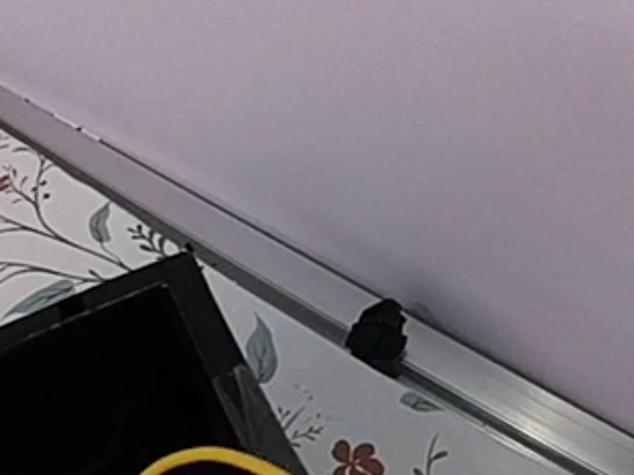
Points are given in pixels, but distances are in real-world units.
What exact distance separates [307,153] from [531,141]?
10.1cm

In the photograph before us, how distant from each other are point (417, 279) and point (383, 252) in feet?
0.06

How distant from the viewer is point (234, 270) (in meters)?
0.30

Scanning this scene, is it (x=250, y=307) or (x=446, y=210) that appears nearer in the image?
(x=446, y=210)

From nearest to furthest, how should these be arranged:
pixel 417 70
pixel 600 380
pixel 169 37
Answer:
pixel 417 70
pixel 600 380
pixel 169 37

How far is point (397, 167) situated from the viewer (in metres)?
0.24

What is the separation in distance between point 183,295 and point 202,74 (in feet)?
0.47

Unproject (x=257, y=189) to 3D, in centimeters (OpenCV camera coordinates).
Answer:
(-2.7, -2.1, 31.1)

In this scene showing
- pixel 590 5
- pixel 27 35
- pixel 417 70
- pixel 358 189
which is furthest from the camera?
pixel 27 35

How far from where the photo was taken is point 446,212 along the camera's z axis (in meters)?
0.24

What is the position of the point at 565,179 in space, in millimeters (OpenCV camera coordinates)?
(72, -18, 193)

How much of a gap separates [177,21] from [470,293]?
16.1cm

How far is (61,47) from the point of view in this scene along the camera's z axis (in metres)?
0.35

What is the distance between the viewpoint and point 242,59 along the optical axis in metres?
0.26

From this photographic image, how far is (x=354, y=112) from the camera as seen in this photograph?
0.24m

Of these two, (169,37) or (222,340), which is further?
(169,37)

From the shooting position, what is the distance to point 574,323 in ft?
0.74

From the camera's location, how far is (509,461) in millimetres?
215

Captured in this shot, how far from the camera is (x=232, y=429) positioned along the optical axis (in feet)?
0.48

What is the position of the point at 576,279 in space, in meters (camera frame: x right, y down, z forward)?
(0.084, 0.013, 0.214)

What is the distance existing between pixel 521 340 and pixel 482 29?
122 mm

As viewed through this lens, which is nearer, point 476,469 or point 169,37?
point 476,469

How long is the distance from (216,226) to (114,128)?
0.10m
